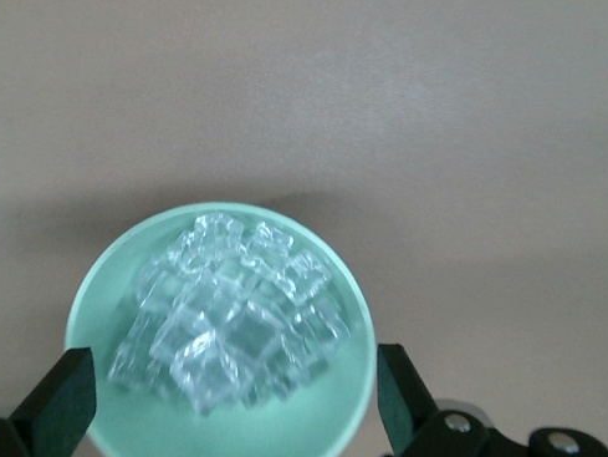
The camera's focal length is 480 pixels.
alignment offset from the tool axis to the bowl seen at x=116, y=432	2.3 inches to the left, then 2.4 inches down
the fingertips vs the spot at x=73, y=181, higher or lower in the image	lower
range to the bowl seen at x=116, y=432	8.5 inches
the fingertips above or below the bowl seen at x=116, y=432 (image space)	above
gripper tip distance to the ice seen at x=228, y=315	2.6 inches
